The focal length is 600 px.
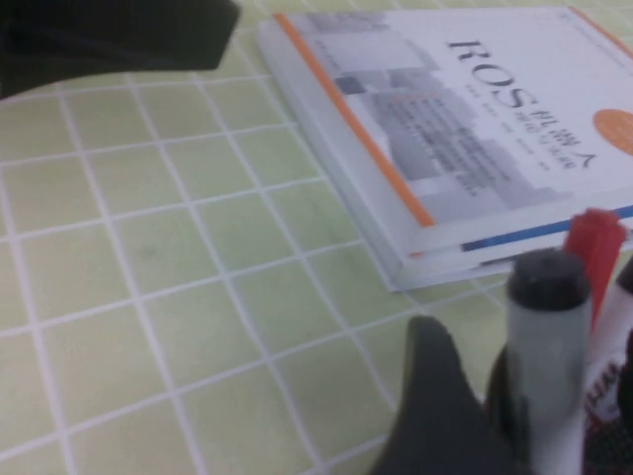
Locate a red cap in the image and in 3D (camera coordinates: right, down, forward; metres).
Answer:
(593, 248), at (0.064, 0.001, 0.134)

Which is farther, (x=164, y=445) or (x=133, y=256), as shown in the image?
(x=133, y=256)

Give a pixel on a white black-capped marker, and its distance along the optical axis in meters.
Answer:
(544, 337), 0.116 meters

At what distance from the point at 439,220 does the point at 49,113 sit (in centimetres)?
21.3

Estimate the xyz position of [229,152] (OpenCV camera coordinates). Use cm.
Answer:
(-4.3, -5.1, 33.0)

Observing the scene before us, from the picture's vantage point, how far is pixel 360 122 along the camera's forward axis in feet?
1.034

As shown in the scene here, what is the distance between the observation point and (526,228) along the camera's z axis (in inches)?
11.90

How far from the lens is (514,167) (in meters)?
0.313

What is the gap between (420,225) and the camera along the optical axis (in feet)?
0.889

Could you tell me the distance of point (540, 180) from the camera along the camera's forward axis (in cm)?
31.0

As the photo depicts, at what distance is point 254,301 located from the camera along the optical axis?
265 mm

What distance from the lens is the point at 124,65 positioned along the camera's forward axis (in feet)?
0.539

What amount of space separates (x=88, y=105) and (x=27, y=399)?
0.584ft

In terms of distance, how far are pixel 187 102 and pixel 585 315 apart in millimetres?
285

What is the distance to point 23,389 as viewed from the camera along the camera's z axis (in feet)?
0.720

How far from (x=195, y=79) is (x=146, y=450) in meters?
0.235

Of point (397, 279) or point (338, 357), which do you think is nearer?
point (338, 357)

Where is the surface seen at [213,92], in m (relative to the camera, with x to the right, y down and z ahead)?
(-0.058, -0.093, 0.365)

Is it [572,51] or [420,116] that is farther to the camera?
[572,51]
